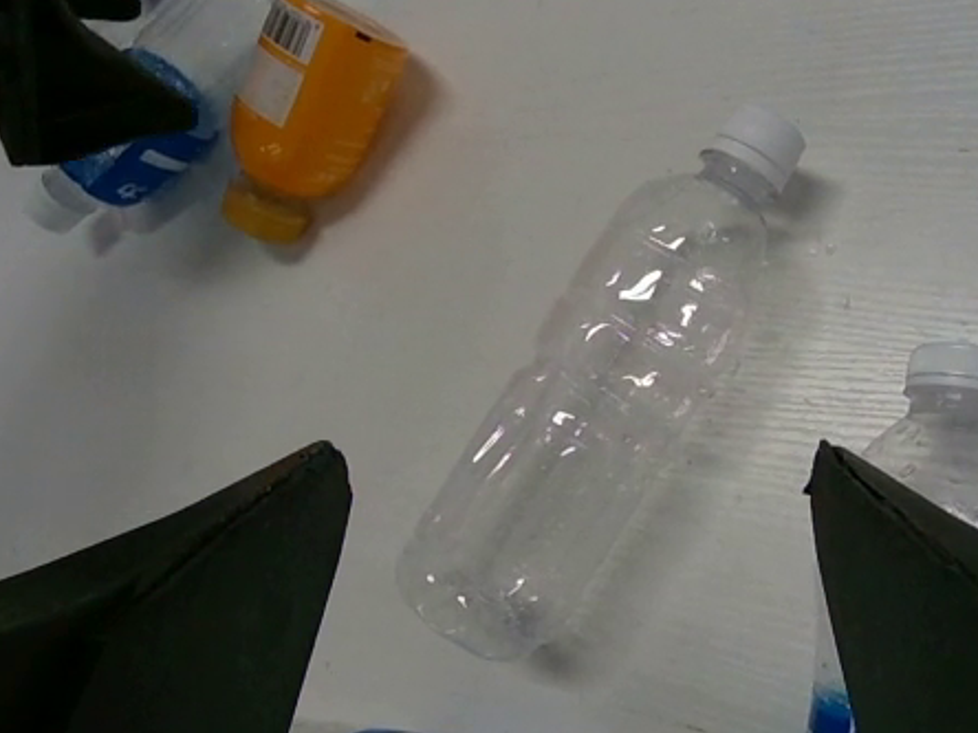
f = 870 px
Before I do anything, I need to know how wide the white-capped bottle located at (538,498) is. Answer in centimeters. Round it. Tell me briefly.
6 cm, roughly.
How far are the white-capped bottle located at (538,498) and the white cap located at (970,366) from each other? Answer in centimeters. Round it. Tell me briefly.
Around 14 cm.
I'd like the distance from the camera to the white-capped bottle located at (538,498). Answer in centimeters. Round it. Answer in a sentence.
It's about 29 cm away.
What depth does the camera see the white cap located at (970,366) at? Answer in centimeters. Round it. Tell me briefly.
24 cm or so.
Estimate the actual length of the white-capped bottle located at (538,498). Answer in centimeters. Round it. Answer in a sentence.
I'd put the white-capped bottle located at (538,498) at 21 cm.
